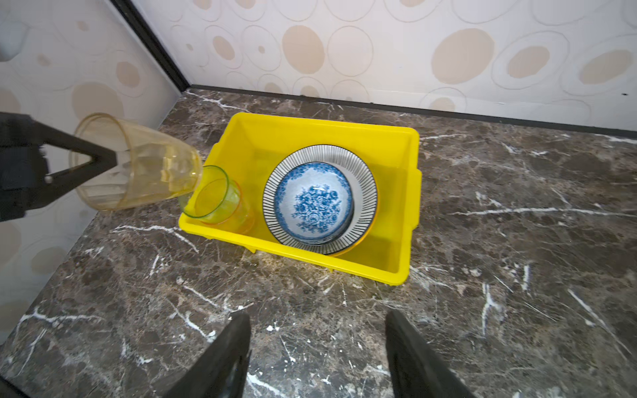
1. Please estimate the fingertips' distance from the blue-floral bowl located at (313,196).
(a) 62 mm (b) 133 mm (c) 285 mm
(c) 285 mm
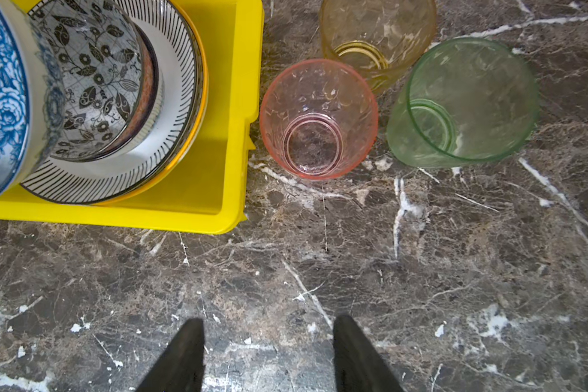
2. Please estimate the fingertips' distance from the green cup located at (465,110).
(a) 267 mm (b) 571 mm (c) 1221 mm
(a) 267 mm
